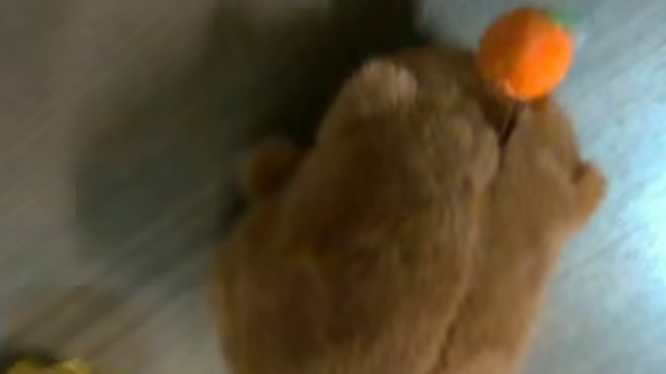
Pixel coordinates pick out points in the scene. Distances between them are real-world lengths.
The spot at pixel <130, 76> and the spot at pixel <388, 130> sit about 0.09 metres from each other.
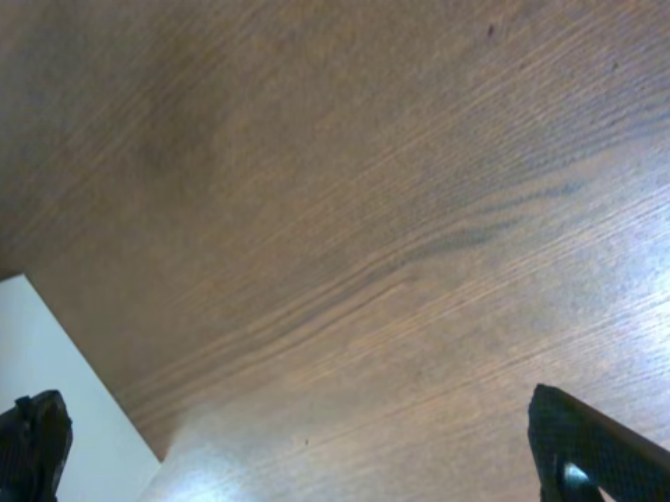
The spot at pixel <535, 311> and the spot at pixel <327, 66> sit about 0.18 metres from each other.
